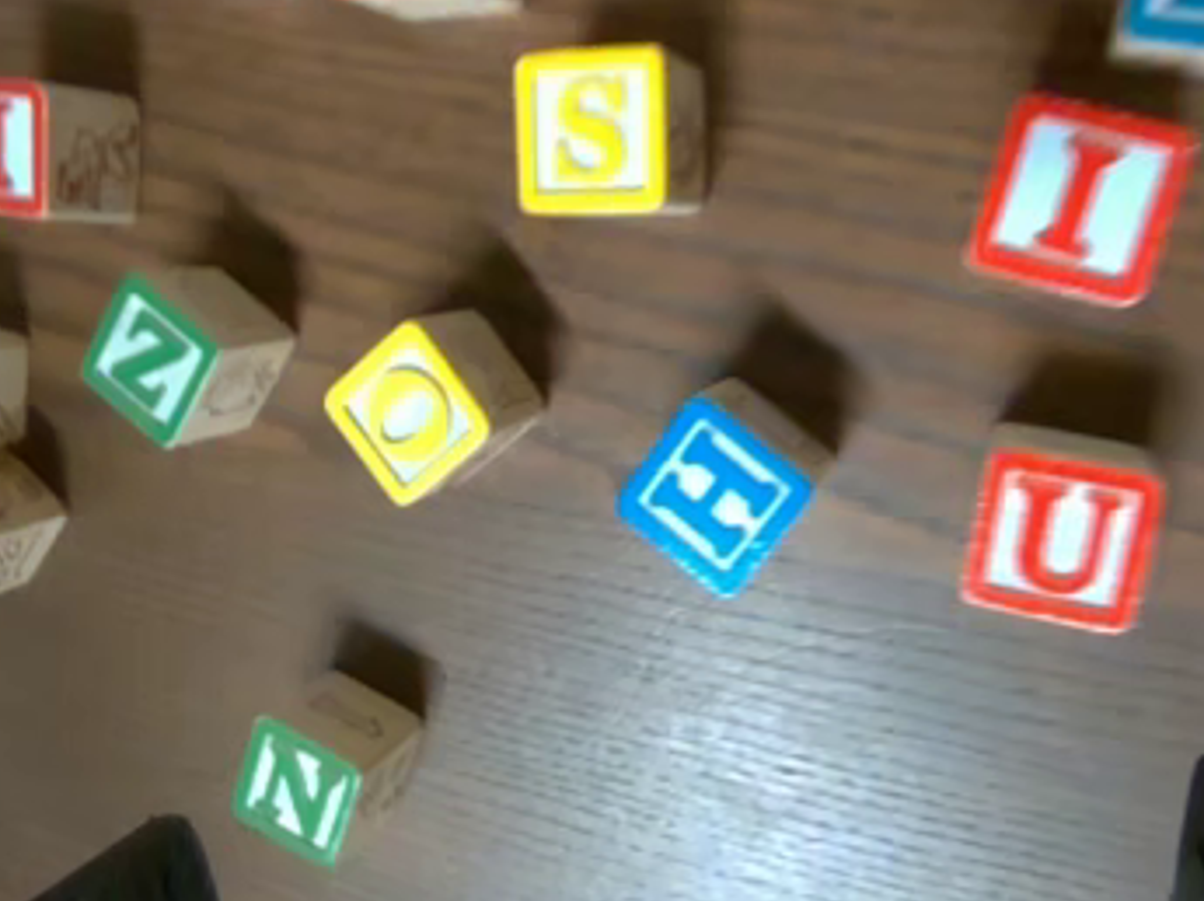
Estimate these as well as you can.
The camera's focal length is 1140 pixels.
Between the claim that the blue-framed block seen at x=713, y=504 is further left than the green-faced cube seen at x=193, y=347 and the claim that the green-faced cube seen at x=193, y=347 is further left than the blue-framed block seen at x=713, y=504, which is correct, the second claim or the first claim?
The second claim
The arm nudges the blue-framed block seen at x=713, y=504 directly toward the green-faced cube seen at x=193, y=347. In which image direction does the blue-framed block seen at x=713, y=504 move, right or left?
Left
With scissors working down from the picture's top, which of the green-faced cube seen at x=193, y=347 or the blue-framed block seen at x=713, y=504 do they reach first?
The green-faced cube
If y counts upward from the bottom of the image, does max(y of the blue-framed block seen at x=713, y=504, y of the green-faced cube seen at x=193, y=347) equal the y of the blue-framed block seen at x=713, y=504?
No
